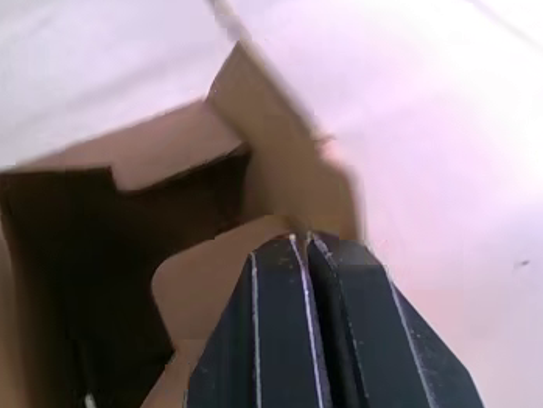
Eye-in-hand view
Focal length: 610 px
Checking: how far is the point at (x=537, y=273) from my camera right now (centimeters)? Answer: 18.9 cm
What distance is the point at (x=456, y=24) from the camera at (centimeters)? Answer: 27.0 cm
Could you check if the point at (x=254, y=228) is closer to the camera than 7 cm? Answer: no
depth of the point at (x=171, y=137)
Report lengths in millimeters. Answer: 162 mm
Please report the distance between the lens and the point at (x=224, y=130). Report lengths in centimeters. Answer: 16.2 cm
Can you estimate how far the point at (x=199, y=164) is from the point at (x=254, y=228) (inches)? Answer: 1.1 in
